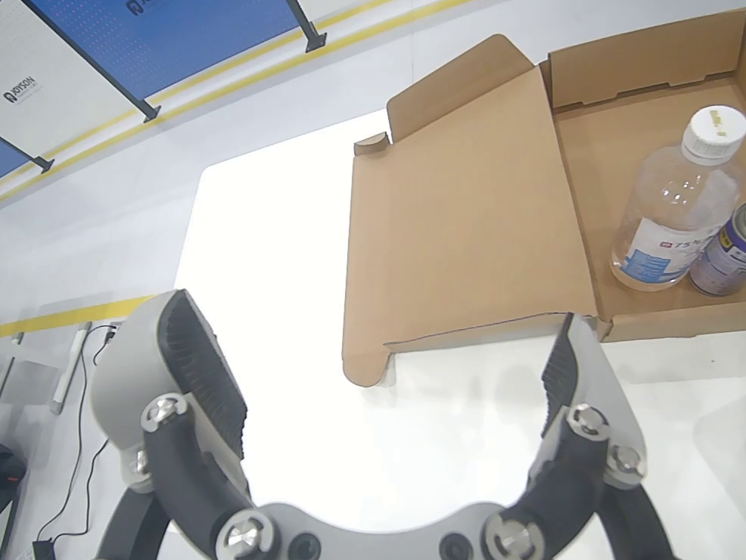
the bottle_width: 0.062 m
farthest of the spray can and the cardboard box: the cardboard box
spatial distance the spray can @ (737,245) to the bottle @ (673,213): 0.070 m
